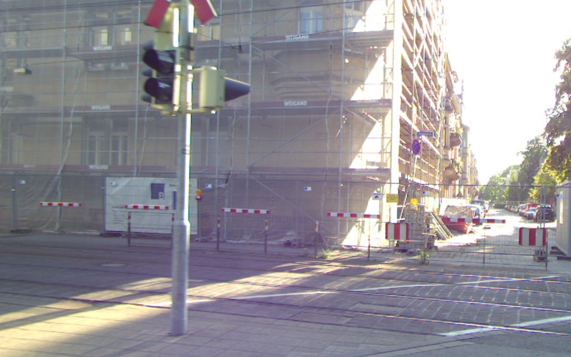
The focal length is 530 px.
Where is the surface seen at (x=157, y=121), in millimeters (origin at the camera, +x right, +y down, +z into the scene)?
(-4655, -2006, 20274)

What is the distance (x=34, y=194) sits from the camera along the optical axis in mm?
20132

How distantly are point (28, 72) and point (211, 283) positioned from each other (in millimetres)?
17460

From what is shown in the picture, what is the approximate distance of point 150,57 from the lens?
5.51 m

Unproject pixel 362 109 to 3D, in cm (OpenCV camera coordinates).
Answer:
(248, -209, 1663)

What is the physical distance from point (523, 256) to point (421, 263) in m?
3.59

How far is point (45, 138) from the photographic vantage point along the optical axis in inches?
868

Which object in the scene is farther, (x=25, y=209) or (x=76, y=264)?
(x=25, y=209)

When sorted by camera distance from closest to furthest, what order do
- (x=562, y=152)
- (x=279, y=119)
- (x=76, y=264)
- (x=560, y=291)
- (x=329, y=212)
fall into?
(x=560, y=291) < (x=76, y=264) < (x=329, y=212) < (x=279, y=119) < (x=562, y=152)

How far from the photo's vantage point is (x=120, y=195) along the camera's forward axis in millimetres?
18116

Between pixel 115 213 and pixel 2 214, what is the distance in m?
7.22

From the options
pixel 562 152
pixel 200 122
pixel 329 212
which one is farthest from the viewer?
pixel 562 152

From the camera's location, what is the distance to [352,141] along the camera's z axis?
18.0 metres

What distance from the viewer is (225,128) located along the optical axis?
63.3 ft

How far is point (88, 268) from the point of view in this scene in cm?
1023

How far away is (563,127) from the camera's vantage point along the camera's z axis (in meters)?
48.0

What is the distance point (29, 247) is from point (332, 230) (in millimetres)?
7993

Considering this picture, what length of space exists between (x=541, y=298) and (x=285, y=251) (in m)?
7.65

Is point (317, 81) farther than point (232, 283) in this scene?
Yes

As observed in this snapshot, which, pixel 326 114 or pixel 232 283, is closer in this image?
pixel 232 283

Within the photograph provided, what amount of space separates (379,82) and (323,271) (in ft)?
24.3

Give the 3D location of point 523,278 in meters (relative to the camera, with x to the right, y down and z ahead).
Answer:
(4.48, 1.80, 9.43)

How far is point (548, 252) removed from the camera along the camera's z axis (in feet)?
47.2
